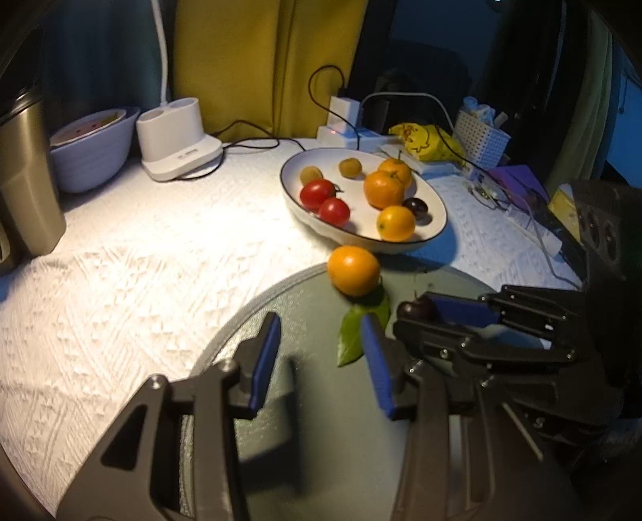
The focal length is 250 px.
- pixel <283, 340> distance to camera: 14 centimeters
- true distance pixel <187, 398> to pixel <421, 148>: 41 centimeters
- depth reading for pixel <491, 132>: 34 centimeters
